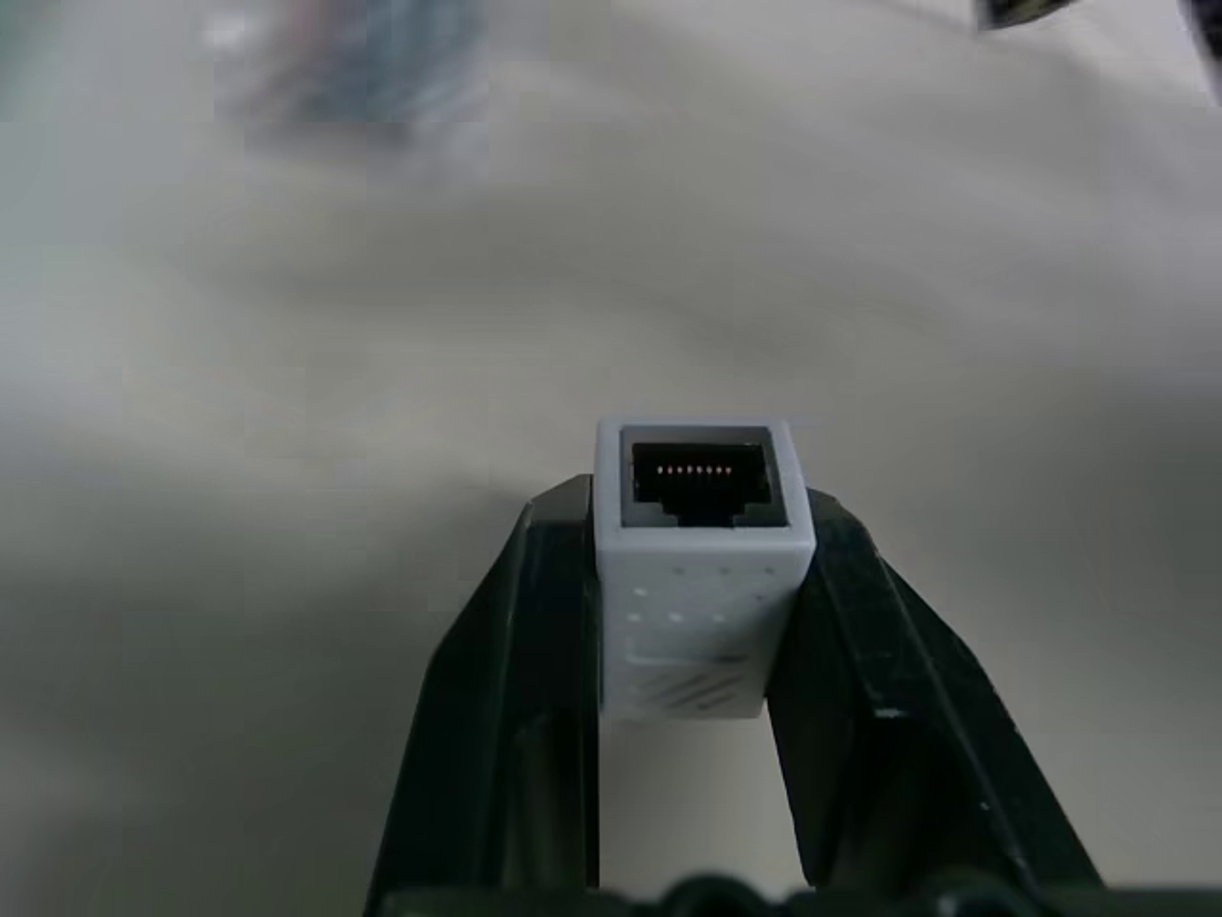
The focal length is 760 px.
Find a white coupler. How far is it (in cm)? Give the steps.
Position in the image: (690, 554)
Opposite edges: (598, 570), (806, 570)
Span in the image = 806 - 598 = 208 px
Real span ≈ 2.0 cm
Depth = focal length · real span / span in the image = 760 · 2.0 / 208 = 7.3 cm
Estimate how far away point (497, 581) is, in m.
0.07
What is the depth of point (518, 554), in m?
0.07
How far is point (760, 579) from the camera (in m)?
0.07
